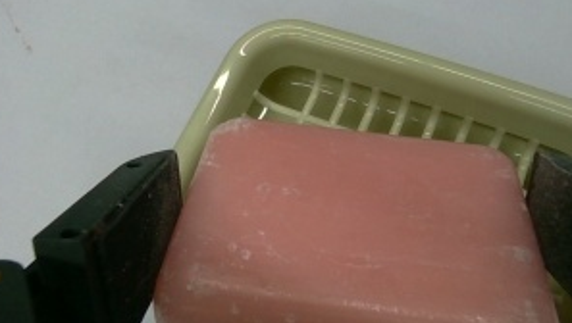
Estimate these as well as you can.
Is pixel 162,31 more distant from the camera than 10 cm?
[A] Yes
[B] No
A
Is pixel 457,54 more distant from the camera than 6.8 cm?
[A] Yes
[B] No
A
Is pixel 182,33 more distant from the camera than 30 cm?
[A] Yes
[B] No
B
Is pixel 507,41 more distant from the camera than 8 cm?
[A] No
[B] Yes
B
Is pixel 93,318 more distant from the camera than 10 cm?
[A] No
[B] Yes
A
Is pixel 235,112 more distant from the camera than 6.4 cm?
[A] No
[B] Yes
B
